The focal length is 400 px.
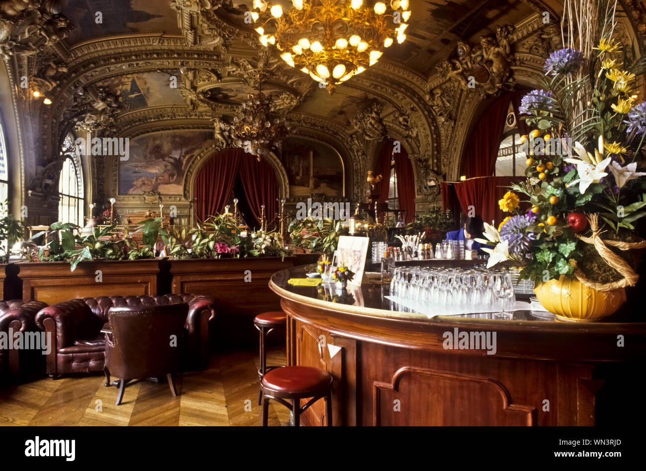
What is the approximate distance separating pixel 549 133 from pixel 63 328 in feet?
14.5

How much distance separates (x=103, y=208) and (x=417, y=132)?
10.9 metres

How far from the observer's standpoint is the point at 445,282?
185 cm

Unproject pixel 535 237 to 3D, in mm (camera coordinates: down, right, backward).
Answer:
(8, 813, -1523)

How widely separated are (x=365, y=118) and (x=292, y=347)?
10.6 meters

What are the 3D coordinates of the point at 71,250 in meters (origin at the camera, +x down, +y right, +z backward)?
(0.18, -2.96, -4.68)

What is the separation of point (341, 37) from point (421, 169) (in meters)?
7.05

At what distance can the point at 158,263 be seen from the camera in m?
5.04

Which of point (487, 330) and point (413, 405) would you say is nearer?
point (487, 330)

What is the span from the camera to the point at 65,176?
42.3ft

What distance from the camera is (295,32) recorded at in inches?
169

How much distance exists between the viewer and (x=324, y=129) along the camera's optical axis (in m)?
14.9

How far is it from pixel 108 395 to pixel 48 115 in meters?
8.47

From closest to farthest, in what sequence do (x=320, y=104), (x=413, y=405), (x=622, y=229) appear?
(x=622, y=229) → (x=413, y=405) → (x=320, y=104)

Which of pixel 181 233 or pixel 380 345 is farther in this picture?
pixel 181 233

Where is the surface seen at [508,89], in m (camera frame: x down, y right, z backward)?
(-2.85, 3.63, -7.80)

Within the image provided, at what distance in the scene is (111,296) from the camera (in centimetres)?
479

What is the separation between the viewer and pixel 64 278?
470cm

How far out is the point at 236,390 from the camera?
12.2ft

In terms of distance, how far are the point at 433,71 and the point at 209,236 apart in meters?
6.96

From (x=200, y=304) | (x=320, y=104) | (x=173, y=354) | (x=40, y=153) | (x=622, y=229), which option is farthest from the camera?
(x=320, y=104)

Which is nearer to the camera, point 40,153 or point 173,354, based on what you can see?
point 173,354

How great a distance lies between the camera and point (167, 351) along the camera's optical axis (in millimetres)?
3541
